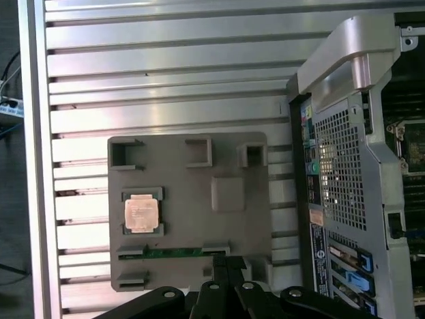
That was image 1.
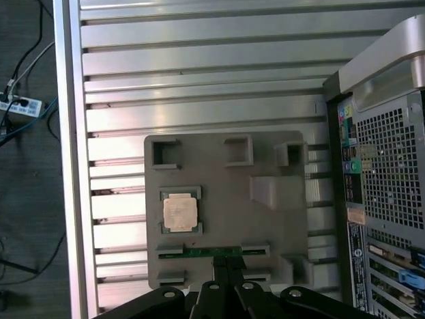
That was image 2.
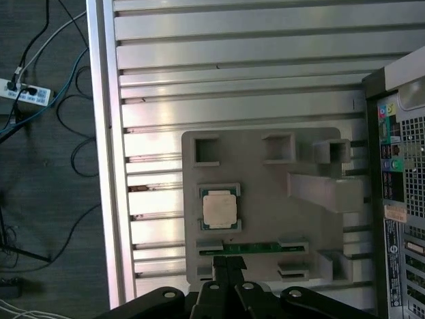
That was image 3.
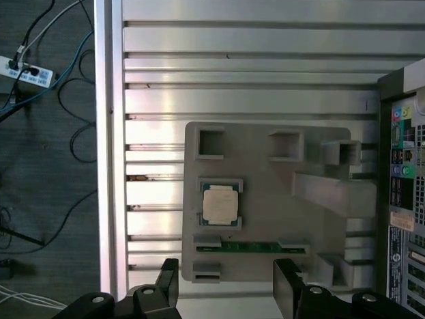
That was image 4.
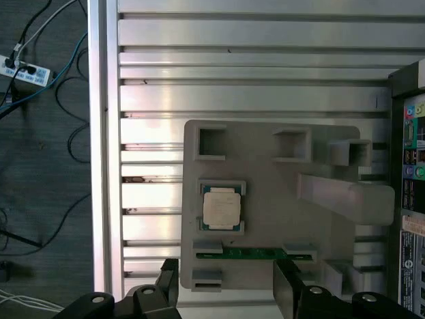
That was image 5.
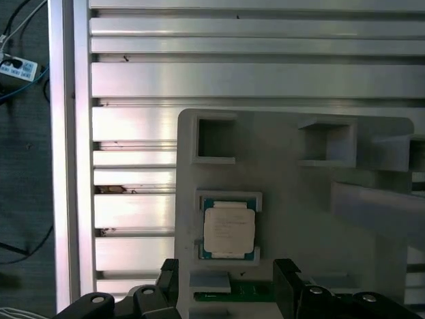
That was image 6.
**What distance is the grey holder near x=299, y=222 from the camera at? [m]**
0.246

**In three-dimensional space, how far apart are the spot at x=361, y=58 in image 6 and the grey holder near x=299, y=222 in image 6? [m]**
0.163

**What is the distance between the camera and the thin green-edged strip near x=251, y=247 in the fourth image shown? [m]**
0.339

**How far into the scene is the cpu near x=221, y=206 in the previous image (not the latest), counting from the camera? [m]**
0.315

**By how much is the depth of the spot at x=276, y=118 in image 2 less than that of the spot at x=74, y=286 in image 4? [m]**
0.796

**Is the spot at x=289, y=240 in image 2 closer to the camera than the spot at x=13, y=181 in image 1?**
Yes

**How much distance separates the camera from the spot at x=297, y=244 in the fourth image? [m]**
0.334

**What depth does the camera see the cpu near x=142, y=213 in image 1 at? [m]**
0.347

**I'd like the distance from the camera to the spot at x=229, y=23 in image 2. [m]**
0.385

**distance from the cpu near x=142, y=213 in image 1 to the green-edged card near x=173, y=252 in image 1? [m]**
0.064

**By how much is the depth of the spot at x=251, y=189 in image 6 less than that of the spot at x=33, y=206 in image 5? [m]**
0.892

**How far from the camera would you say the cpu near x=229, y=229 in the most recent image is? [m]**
0.228

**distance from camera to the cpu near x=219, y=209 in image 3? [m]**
0.349

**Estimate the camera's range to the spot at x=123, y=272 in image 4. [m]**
0.352

